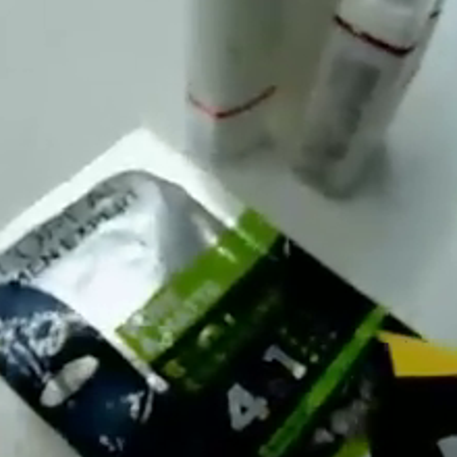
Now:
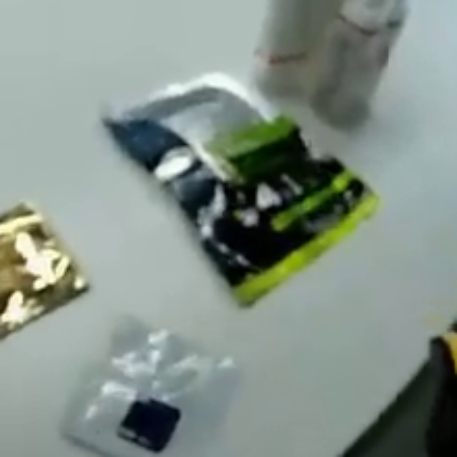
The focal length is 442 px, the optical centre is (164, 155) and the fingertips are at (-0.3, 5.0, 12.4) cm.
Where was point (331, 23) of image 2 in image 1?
[329, 36]
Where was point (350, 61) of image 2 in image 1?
[374, 105]
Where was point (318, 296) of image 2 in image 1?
out of view
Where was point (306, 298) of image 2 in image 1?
out of view
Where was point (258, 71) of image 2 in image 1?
[199, 128]
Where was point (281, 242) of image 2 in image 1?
out of view
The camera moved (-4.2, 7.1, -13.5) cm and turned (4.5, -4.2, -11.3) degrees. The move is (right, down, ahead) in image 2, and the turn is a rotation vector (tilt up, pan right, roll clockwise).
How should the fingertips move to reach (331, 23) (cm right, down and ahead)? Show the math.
Match in image 1: (329, 36)
Lens distortion: too large to triangulate
Estimated depth ~ 29.4 cm
Right of the camera ~ 12.1 cm
Down from the camera ~ -9.6 cm
From the fingertips = (right, down, depth) - fingertips = (12.1, -9.6, 29.4) - (-0.3, 5.0, 12.4) = (12.4, -14.6, 17.0) cm
Is that point where the fingertips would close? no
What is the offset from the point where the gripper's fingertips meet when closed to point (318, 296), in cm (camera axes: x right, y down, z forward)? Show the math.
Match in image 1: out of view, so can't triangulate
Estimated depth ~ 21.2 cm
Right of the camera ~ 8.1 cm
Down from the camera ~ 7.3 cm
From the fingertips = (right, down, depth) - fingertips = (8.1, 7.3, 21.2) - (-0.3, 5.0, 12.4) = (8.4, 2.3, 8.8) cm
Is that point where the fingertips would close? no
